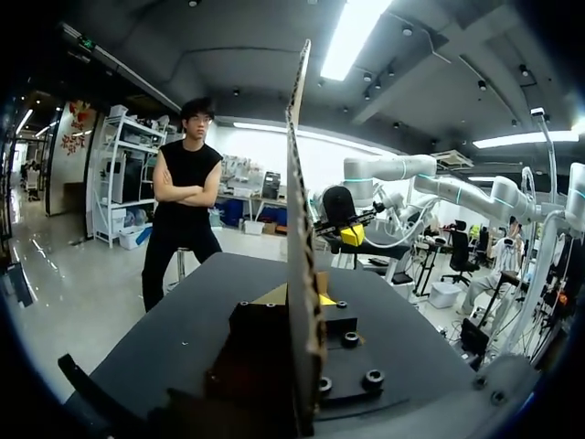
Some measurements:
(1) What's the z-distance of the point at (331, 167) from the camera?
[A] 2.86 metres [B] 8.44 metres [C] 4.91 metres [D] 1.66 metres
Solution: [C]
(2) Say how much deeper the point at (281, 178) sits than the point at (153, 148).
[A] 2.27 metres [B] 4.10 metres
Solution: [A]
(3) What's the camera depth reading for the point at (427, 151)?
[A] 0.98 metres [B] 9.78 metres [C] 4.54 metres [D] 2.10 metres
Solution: [C]
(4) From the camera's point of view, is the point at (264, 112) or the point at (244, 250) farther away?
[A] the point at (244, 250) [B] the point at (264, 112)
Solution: [B]
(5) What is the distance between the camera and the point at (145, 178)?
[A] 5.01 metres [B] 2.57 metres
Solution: [B]
